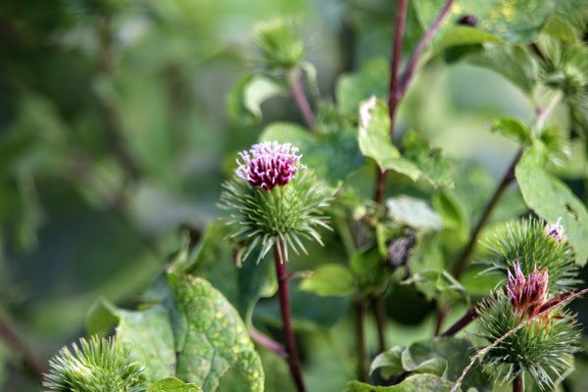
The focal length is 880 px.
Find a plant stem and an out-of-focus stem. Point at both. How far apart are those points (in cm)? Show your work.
Plant stem: at (486, 217), depth ≈ 23.4 cm
Out-of-focus stem: at (362, 341), depth ≈ 24.7 cm
Gap in the image plane ≈ 4.8 cm
Depth gap = 24.7 - 23.4 = 1.3 cm
Total distance = √(gap in the image plane² + depth gap²) = √(4.8² + 1.3²) = 5.0 cm
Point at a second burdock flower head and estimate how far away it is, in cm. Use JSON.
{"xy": [273, 201], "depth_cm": 19.6}
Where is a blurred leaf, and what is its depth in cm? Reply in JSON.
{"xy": [320, 149], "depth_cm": 22.0}
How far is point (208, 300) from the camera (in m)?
0.202
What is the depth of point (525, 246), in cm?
19.2
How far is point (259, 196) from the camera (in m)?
0.199
